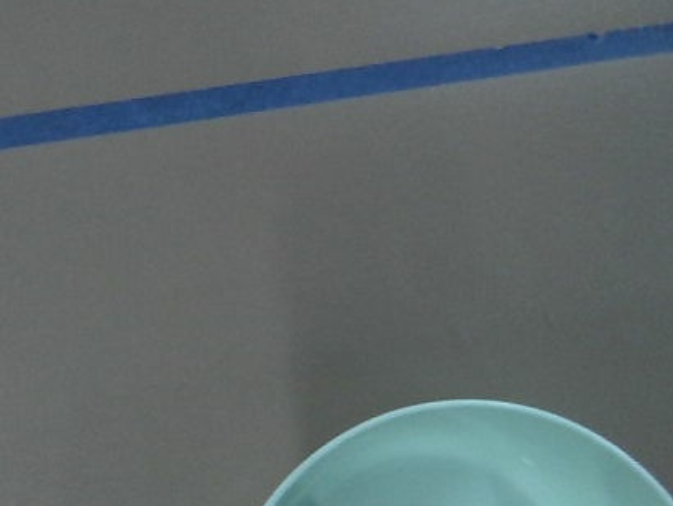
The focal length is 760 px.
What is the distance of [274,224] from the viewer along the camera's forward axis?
8.96 inches

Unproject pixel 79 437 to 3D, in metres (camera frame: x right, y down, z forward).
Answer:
(-0.072, 0.052, 0.209)

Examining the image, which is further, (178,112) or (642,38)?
(642,38)

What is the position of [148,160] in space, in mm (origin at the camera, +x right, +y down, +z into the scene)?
(-56, -28, 227)

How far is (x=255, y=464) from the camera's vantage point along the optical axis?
0.213 metres

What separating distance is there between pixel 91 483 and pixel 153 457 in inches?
0.73

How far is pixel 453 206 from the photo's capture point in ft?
0.773

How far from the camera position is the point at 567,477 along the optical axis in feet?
0.650

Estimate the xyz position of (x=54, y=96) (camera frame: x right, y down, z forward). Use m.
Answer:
(-0.084, -0.047, 0.227)

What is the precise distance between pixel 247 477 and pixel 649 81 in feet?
0.574

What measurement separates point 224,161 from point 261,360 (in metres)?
0.061

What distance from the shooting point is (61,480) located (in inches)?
8.11

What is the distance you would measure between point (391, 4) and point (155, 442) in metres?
0.152

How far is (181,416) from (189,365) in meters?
0.015

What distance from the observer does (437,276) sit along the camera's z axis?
9.08 inches

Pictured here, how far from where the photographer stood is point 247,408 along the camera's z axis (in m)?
0.216

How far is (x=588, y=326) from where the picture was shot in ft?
0.765

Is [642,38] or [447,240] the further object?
[642,38]

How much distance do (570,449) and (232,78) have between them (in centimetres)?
14.3

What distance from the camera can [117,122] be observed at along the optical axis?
0.748 ft
